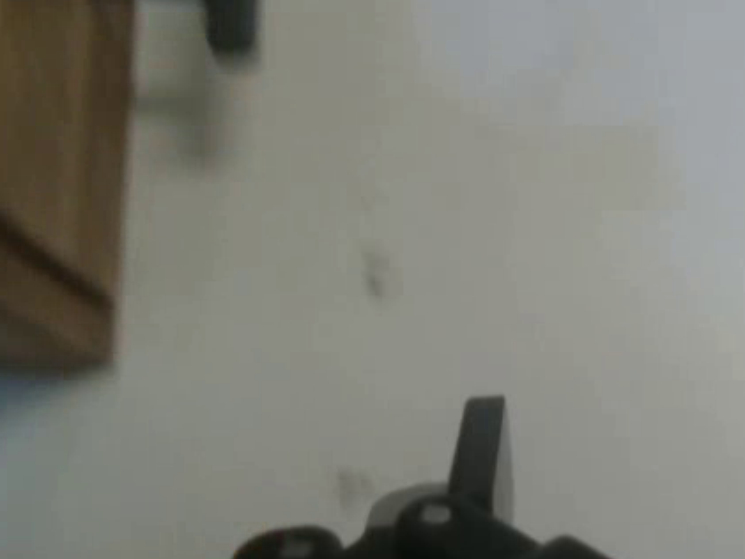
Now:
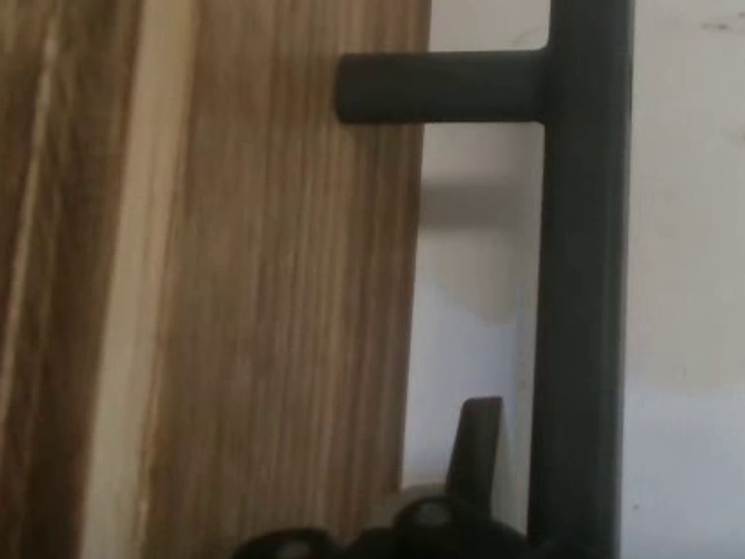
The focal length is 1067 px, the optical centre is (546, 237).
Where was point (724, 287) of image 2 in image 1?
out of view
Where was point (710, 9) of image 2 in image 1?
out of view
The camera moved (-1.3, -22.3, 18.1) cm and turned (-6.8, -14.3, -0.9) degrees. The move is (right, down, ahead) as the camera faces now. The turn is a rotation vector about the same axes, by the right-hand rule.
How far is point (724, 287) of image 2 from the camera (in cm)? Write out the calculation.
In image 1: out of view, so can't triangulate
Depth ≈ 24.9 cm
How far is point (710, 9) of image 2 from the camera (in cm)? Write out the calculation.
In image 1: out of view, so can't triangulate
Depth ≈ 26.3 cm
